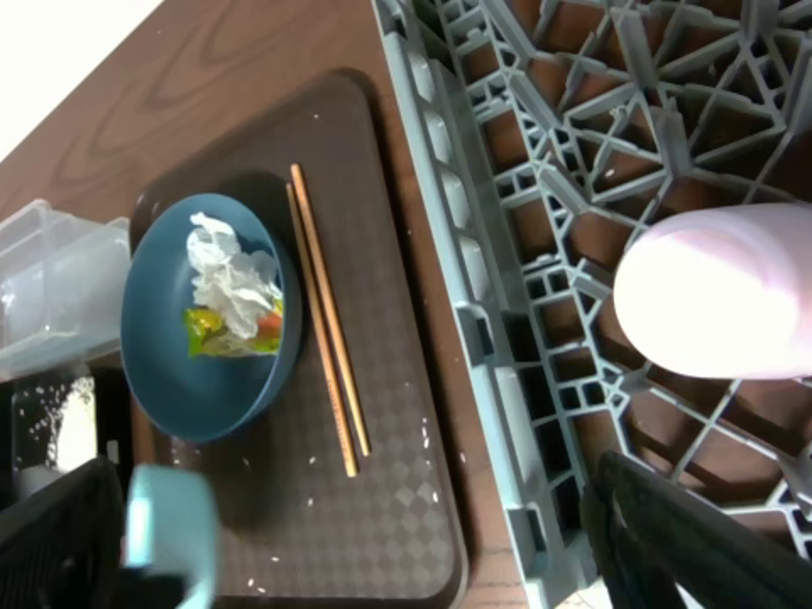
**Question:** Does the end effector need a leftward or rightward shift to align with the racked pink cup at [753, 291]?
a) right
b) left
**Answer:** a)

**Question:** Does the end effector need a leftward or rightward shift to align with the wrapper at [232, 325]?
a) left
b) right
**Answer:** a)

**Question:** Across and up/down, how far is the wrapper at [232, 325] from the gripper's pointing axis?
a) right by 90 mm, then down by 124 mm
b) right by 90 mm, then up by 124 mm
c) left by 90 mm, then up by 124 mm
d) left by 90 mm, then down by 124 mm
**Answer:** d)

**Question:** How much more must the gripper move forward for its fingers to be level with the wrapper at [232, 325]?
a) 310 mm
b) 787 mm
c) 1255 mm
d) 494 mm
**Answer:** a)

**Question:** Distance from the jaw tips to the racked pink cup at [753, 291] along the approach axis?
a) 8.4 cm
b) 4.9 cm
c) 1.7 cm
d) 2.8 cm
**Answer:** a)

